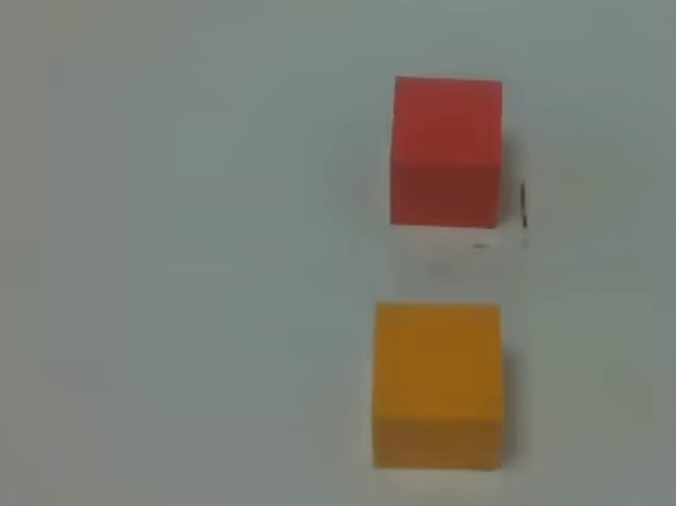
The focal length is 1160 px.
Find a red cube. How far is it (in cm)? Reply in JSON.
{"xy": [443, 119], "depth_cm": 42.0}
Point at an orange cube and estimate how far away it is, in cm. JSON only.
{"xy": [436, 401], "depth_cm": 35.2}
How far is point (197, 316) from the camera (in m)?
0.413
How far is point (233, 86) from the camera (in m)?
0.483
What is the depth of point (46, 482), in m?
0.374
